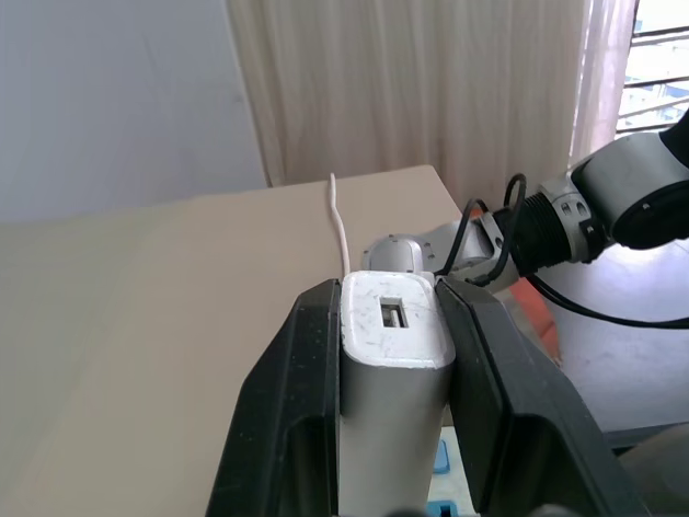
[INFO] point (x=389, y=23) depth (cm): 117
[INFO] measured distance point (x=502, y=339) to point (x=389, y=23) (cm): 129
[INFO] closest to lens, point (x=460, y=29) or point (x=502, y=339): point (x=502, y=339)
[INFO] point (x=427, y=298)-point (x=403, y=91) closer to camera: point (x=427, y=298)
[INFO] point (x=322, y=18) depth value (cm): 117
